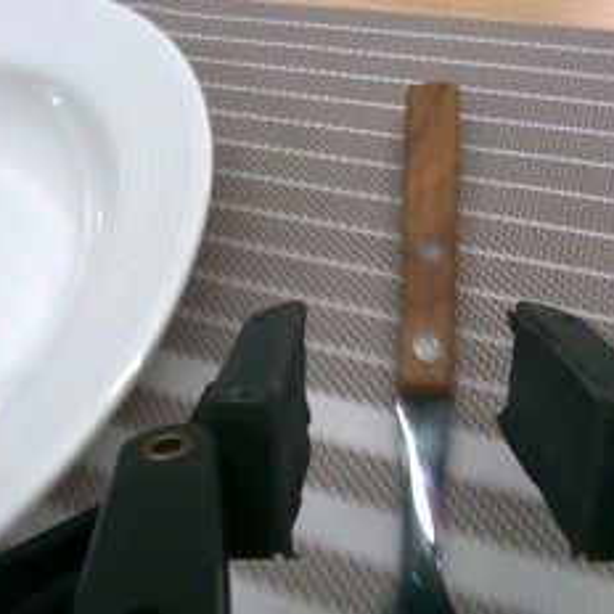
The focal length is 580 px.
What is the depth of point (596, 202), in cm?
16.0
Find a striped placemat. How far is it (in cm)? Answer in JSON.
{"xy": [607, 112], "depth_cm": 17.6}
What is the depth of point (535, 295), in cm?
14.9
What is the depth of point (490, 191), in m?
0.167
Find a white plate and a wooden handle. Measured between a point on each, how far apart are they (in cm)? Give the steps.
White plate: at (6, 138), depth: about 19.0 cm
Wooden handle: at (432, 191), depth: about 15.8 cm
Offset in the image plane: about 14.0 cm
Depth offset = 19.0 - 15.8 = 3.2 cm
Straight-line distance = sqrt(offset in the image plane^2 + depth offset^2) = sqrt(14.0^2 + 3.2^2) = 14.4 cm
